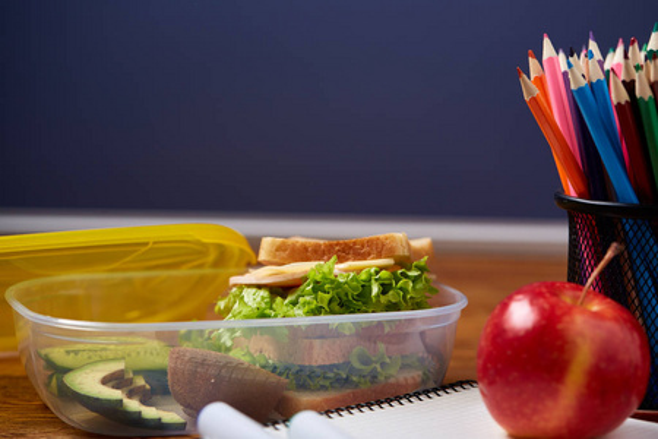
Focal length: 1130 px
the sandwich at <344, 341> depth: 23.3 inches
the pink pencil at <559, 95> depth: 22.8 inches
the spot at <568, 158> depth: 22.7 inches
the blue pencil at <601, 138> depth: 21.9 inches
